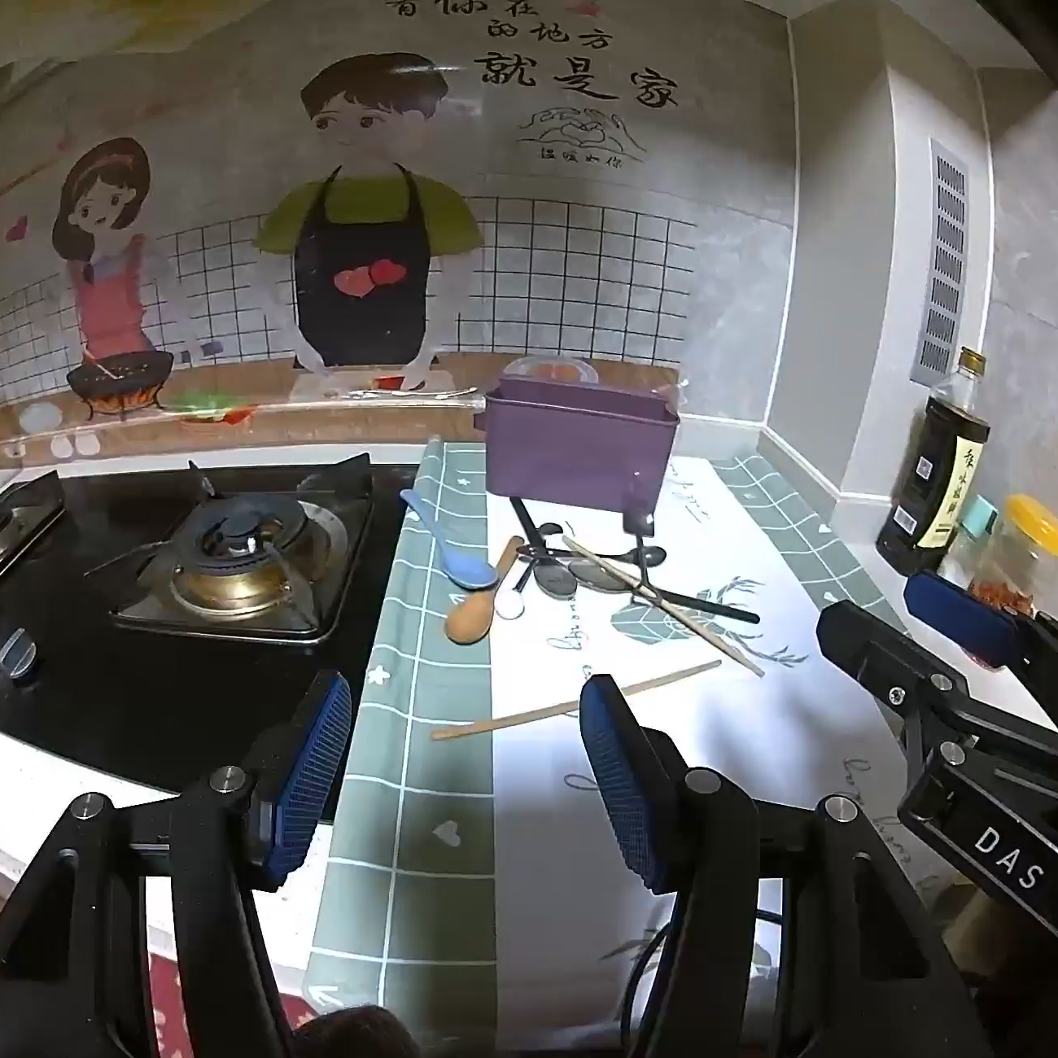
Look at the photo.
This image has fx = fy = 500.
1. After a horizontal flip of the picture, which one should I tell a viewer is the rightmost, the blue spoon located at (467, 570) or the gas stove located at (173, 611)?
the gas stove
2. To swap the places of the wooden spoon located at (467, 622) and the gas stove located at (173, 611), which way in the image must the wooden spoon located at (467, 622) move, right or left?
left
